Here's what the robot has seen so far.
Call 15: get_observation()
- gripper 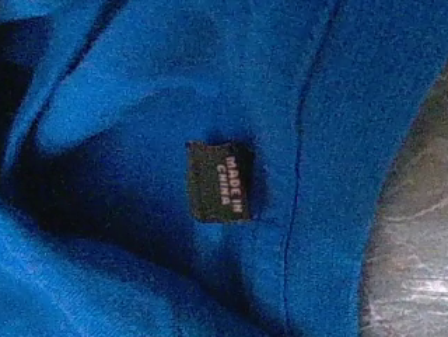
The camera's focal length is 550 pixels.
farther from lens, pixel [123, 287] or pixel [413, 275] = pixel [123, 287]
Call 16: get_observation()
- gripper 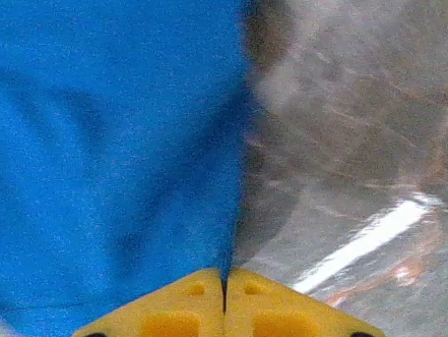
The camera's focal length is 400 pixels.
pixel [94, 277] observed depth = 0.166 metres
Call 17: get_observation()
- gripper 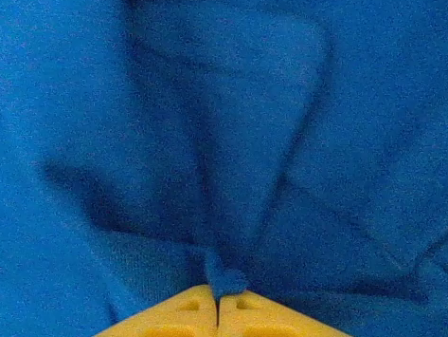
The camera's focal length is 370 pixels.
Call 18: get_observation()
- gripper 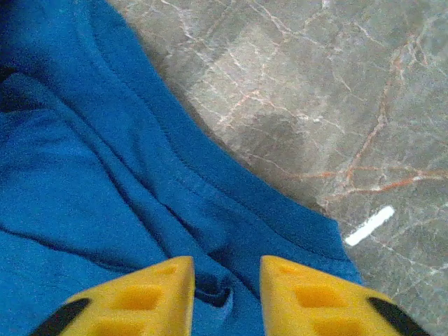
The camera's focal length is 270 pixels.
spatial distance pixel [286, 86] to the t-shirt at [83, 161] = 0.105 metres
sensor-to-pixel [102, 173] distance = 0.134 metres
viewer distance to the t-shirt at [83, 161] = 0.135 metres
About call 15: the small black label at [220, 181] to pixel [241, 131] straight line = 0.010 metres
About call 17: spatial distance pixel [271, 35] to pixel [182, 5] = 0.030 metres
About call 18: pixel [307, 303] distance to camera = 0.073 metres
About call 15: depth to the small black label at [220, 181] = 0.098 metres
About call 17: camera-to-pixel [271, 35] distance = 0.110 metres
